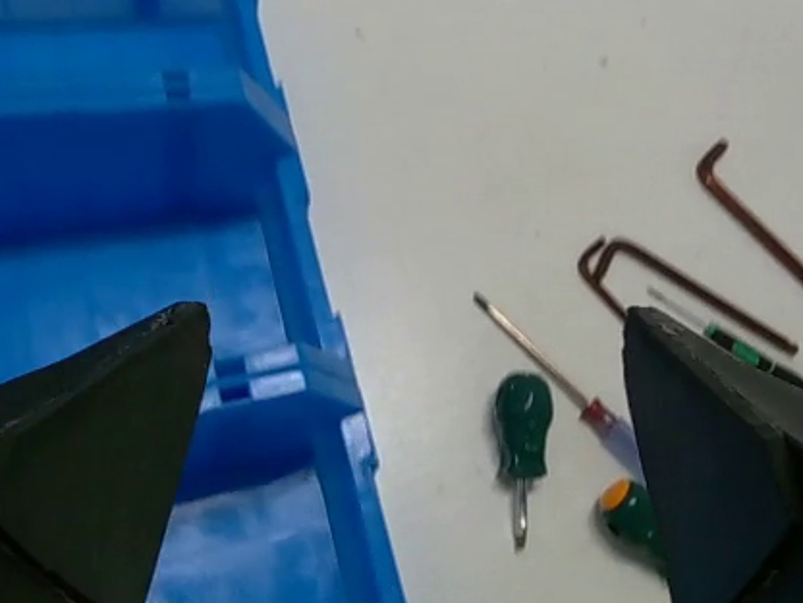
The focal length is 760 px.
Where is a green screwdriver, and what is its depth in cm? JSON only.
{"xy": [524, 399], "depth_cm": 43.9}
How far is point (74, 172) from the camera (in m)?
0.391
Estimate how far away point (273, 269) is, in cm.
45.7
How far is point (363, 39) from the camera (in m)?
0.573
